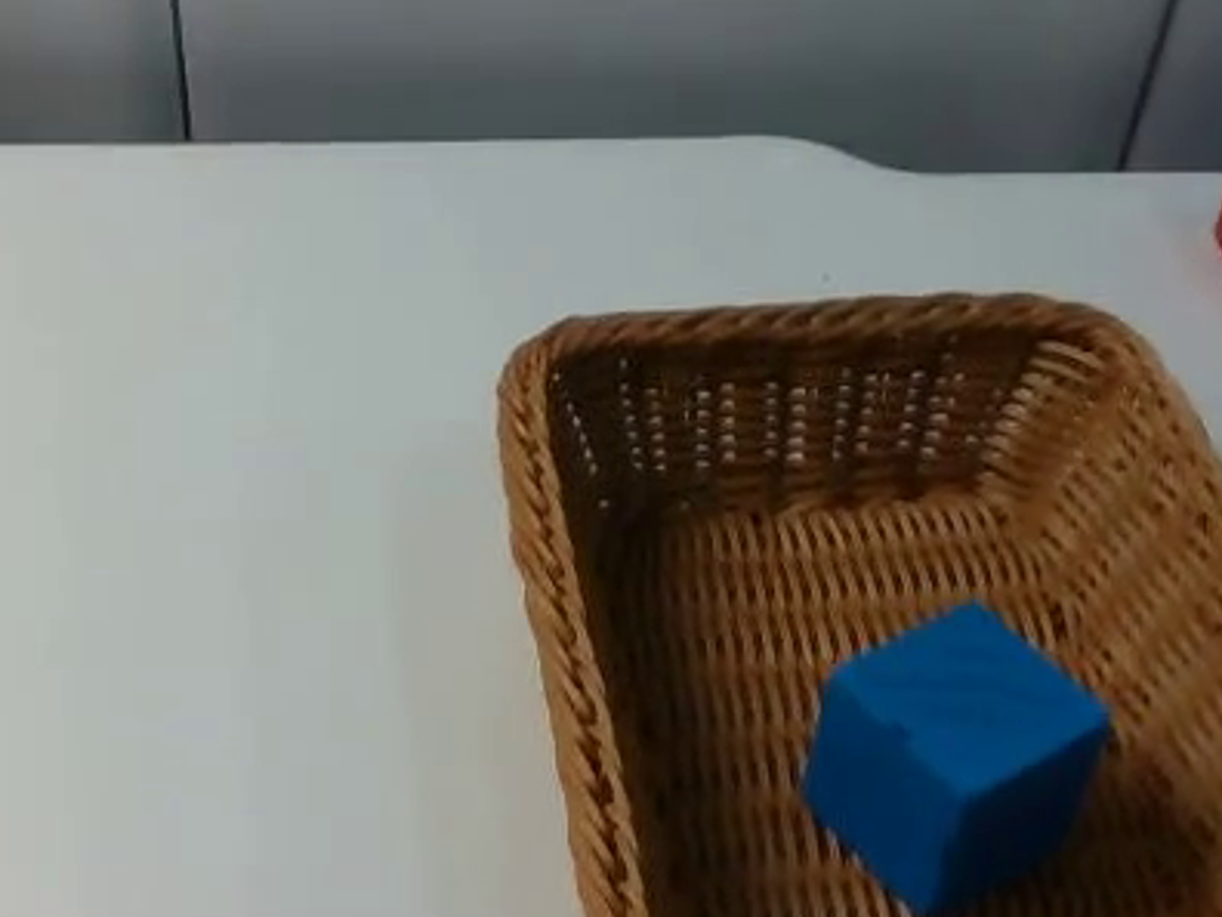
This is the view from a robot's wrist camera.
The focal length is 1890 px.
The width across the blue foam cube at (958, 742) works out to 7 cm.
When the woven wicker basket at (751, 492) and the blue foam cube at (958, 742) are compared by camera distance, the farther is the woven wicker basket.
